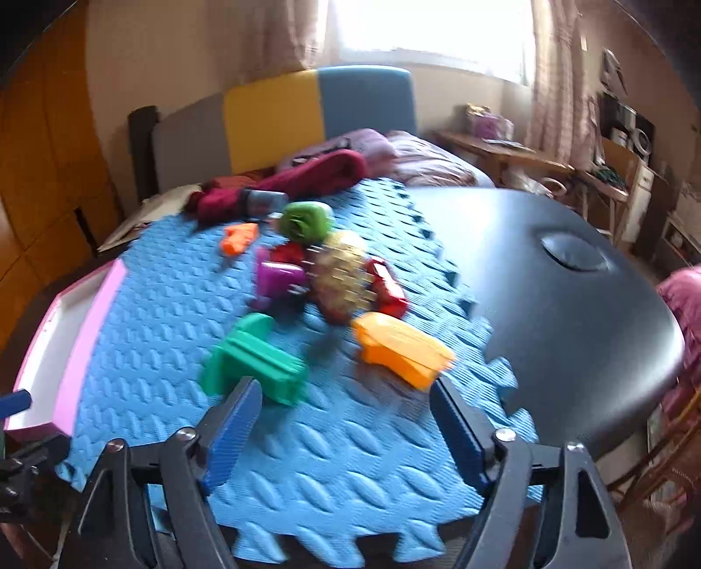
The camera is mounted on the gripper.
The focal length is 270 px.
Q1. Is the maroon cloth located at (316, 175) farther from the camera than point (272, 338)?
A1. Yes.

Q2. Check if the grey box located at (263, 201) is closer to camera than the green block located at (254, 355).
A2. No.

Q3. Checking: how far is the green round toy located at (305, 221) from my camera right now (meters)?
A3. 0.286 m.

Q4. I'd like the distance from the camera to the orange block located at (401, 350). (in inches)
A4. 6.7 in.

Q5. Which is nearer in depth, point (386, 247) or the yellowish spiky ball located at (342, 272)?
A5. The yellowish spiky ball located at (342, 272).

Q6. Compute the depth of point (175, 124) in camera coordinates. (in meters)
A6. 0.781 m.

